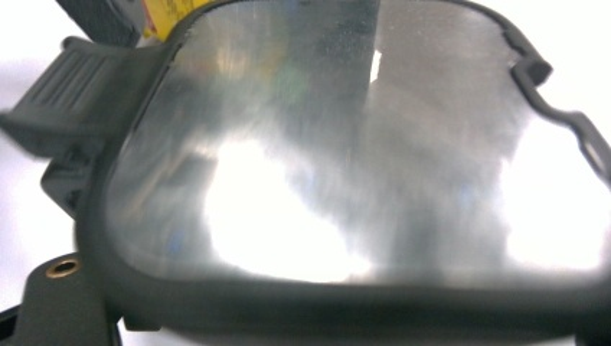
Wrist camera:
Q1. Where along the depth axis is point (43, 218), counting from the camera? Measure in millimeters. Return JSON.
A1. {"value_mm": 143}

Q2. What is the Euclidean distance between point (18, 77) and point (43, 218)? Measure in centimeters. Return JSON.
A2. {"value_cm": 11.9}

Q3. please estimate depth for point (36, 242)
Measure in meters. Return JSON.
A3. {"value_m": 0.136}

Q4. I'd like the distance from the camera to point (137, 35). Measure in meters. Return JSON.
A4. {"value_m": 0.093}

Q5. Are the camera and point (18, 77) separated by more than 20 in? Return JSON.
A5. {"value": false}

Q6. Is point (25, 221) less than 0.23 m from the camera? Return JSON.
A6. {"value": true}

